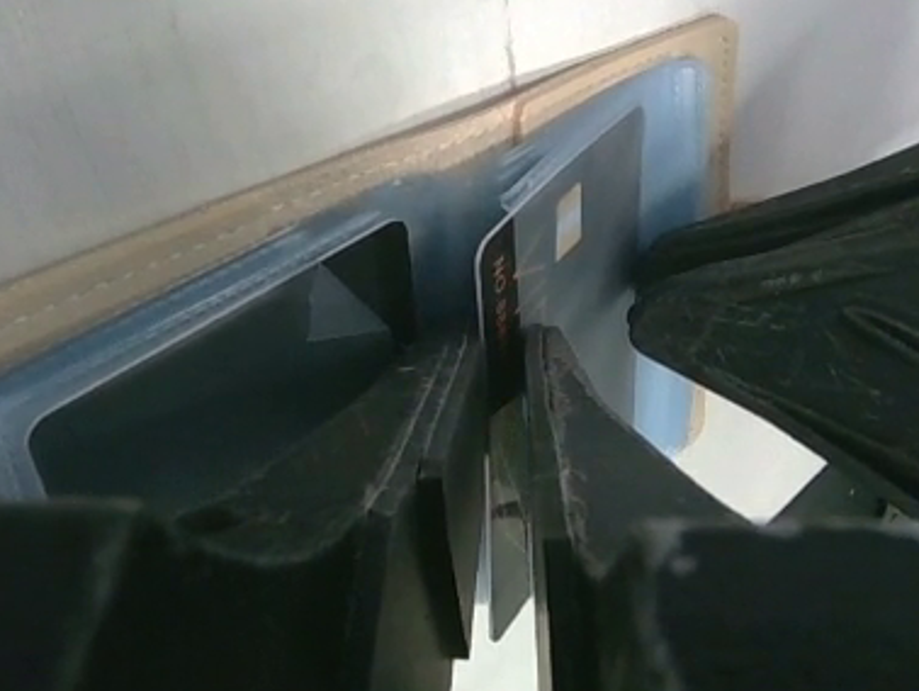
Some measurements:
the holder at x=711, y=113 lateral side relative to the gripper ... right
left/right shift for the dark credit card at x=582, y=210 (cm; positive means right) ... 1.3
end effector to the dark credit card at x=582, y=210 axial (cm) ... 2.1
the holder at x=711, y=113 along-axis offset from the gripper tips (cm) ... 5.3
